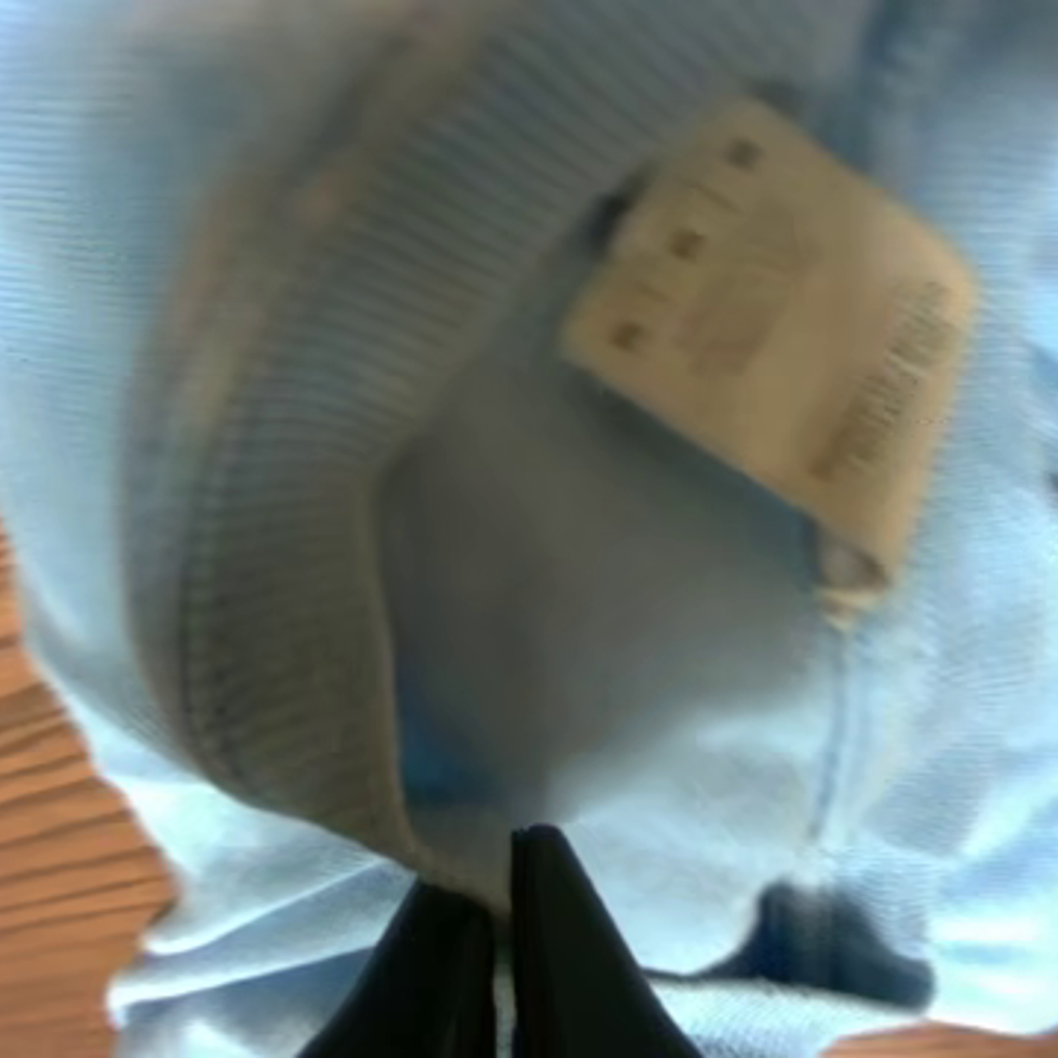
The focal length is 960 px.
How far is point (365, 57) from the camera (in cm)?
12.0
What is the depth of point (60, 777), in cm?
18.8
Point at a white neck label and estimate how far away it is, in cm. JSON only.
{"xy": [771, 310], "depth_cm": 12.3}
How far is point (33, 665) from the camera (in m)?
0.175
